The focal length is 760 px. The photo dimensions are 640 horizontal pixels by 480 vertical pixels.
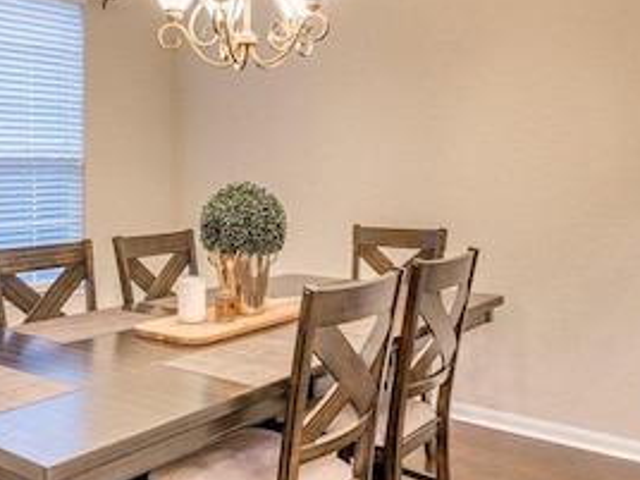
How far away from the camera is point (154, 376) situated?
2.03 meters

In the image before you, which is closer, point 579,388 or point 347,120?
point 579,388

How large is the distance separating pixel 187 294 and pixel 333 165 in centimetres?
191

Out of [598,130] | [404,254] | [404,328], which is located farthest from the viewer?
[404,254]

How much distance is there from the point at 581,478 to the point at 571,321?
0.66 metres

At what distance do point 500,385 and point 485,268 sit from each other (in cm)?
56

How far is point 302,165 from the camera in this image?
14.3 feet

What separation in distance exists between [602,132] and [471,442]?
151cm

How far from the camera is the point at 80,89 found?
4483 mm

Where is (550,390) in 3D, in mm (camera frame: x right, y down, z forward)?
(1052, 667, 3576)

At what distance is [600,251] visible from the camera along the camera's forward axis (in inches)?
132

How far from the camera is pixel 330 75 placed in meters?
4.19

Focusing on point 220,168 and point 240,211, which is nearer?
point 240,211

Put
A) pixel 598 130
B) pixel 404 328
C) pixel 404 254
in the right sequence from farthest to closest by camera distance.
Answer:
pixel 404 254
pixel 598 130
pixel 404 328

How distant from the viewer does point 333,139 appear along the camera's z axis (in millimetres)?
4226

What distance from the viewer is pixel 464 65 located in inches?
145

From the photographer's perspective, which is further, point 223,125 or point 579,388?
point 223,125

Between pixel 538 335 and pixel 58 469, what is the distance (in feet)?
8.50

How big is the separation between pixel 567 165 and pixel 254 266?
1632mm

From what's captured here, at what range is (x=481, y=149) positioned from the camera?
368 centimetres

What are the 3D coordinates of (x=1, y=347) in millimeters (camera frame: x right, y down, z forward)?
(-957, 311, 2347)

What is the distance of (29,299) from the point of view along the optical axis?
275 cm

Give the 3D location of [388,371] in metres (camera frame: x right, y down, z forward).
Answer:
(0.22, 0.40, 2.46)
